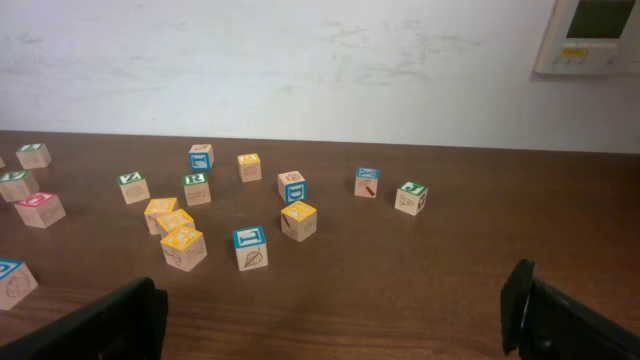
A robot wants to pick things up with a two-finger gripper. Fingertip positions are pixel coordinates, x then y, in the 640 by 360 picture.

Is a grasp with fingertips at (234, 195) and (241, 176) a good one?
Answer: No

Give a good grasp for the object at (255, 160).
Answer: [[225, 173], [273, 175]]

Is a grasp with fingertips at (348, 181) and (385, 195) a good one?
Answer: Yes

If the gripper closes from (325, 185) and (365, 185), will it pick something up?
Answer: No

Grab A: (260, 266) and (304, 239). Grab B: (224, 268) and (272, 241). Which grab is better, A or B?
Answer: B

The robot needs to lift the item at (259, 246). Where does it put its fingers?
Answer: [[225, 260], [275, 249]]

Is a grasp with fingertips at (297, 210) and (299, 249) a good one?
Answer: Yes

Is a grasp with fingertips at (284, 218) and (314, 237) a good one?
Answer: Yes

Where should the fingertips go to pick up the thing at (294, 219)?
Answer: [[276, 244], [324, 215]]

